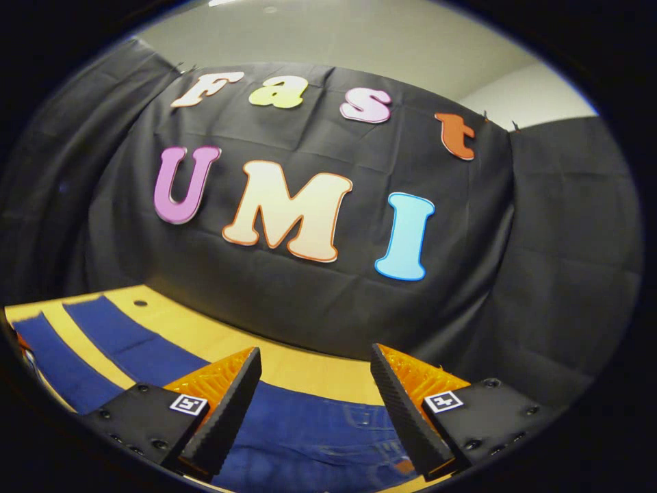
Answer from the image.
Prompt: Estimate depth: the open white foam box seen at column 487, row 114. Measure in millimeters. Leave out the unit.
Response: No open white foam box in this image.

Prompt: Locate any black booth wall and estimate the distance from the camera (millimeters).
Response: column 304, row 300, 664 millimetres

